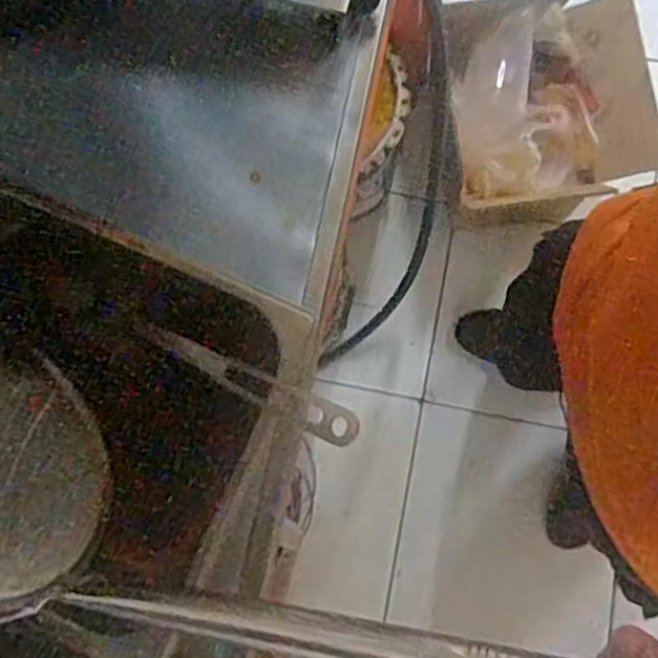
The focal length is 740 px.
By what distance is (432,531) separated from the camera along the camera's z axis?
4.786 ft

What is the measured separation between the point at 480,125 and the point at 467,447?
0.636 meters

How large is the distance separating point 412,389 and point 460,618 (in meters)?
0.404

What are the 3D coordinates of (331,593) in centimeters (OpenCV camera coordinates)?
(1.5, 45.3, 142.4)

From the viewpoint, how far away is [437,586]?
56.13 inches

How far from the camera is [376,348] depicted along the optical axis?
151.5cm

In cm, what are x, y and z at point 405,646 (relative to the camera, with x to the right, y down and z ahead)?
(4.0, 14.9, 39.0)

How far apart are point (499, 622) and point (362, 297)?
62.2 centimetres

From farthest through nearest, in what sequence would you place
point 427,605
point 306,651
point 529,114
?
point 427,605, point 529,114, point 306,651

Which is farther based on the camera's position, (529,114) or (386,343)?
(386,343)

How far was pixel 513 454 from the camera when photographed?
4.876 ft

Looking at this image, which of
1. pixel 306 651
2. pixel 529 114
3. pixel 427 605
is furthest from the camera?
pixel 427 605

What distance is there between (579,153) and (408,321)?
18.75 inches

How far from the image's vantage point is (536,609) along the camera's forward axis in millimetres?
1400

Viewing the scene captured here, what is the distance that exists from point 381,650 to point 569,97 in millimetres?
1135

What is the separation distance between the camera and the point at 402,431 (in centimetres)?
150.9

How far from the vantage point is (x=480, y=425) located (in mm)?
1500

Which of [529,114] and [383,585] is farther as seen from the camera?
[383,585]

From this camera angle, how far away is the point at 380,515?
58.39 inches

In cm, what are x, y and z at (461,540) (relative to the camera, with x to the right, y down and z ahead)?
(25.5, 38.3, 145.4)

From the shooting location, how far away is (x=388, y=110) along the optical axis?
1.202 m

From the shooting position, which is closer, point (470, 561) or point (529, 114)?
point (529, 114)

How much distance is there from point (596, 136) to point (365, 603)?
940 millimetres
